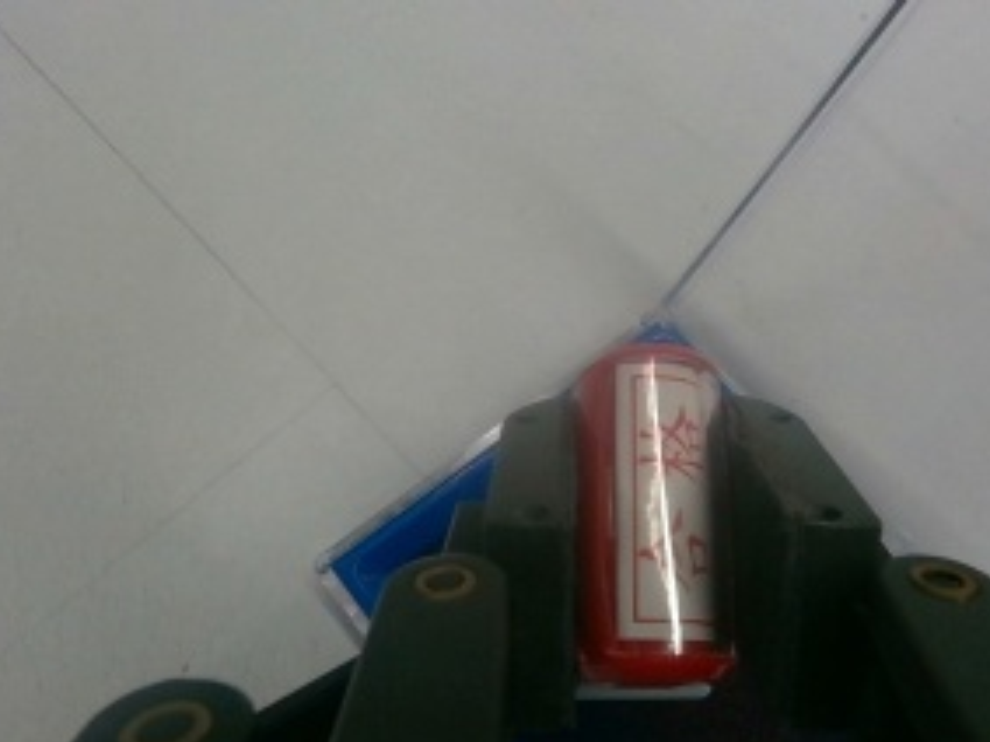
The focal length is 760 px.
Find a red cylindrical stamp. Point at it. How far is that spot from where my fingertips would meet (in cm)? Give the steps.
Where the fingertips would meet: pixel (639, 463), depth ≈ 11.2 cm
Red cylindrical stamp: pixel (648, 390), depth ≈ 10.3 cm
Ahead = object depth − fingertip depth = 10.3 − 11.2 = -0.9 cm
Right of the fingertips ≈ 0.1 cm
Down from the fingertips ≈ -1.0 cm
Total distance = √(ahead² + right² + down²) = √((-0.9)² + 0.1² + (-1.0)²) = 1.3 cm
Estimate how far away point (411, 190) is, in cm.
18.2
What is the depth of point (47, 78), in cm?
18.1
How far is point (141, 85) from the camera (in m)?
0.183
